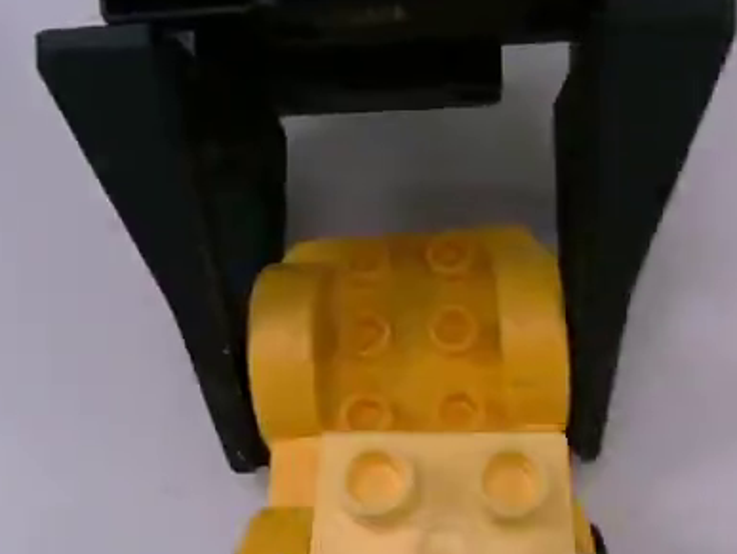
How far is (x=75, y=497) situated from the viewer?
0.517 feet

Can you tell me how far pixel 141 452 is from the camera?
0.160 metres

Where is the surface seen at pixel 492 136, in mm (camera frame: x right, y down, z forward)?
(31, -35, 188)

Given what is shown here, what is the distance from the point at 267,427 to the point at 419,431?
2.7cm

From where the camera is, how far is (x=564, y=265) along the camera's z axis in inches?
5.16

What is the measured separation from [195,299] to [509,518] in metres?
0.068

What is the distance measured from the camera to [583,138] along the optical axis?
11.4 cm

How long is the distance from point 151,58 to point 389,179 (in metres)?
0.080

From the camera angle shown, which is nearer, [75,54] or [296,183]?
[75,54]

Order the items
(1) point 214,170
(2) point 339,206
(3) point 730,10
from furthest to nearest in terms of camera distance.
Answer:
1. (2) point 339,206
2. (1) point 214,170
3. (3) point 730,10

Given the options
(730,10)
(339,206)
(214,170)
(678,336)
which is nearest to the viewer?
(730,10)

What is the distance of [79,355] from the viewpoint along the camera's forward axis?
174 millimetres

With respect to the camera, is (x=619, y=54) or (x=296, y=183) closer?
(x=619, y=54)

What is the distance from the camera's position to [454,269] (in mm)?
139

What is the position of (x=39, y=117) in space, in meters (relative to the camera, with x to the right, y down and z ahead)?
(-0.087, -0.042, 0.212)

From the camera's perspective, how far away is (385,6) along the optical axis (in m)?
0.113

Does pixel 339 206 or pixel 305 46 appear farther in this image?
pixel 339 206

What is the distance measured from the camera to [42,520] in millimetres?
156

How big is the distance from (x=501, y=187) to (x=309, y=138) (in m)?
0.051

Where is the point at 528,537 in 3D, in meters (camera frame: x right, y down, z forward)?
(0.019, 0.032, 0.087)

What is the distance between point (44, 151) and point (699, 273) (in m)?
0.167

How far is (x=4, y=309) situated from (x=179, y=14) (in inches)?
3.92

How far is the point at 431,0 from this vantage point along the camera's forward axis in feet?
0.368
